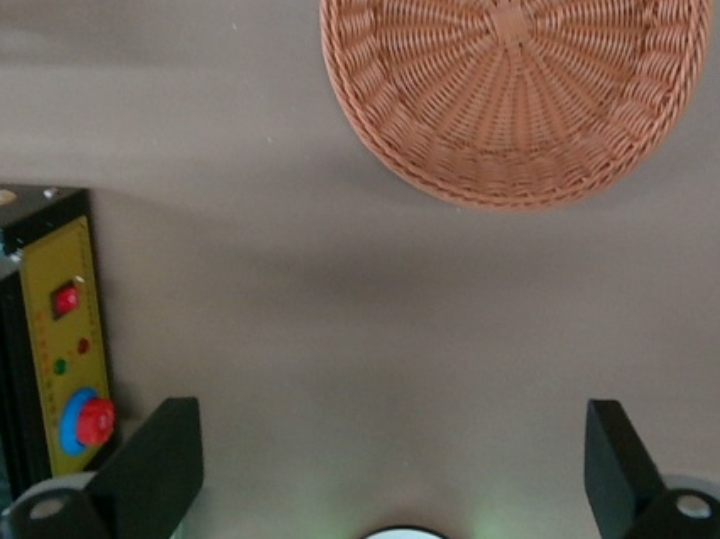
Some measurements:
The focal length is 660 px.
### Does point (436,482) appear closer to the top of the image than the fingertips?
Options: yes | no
no

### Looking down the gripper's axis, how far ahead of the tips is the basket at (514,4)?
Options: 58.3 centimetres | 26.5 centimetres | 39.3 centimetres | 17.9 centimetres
39.3 centimetres

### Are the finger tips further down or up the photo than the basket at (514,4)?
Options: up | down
down

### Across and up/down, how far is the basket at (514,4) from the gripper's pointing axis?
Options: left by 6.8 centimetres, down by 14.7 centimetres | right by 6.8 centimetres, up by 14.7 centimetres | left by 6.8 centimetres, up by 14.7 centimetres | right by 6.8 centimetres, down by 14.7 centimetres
right by 6.8 centimetres, up by 14.7 centimetres

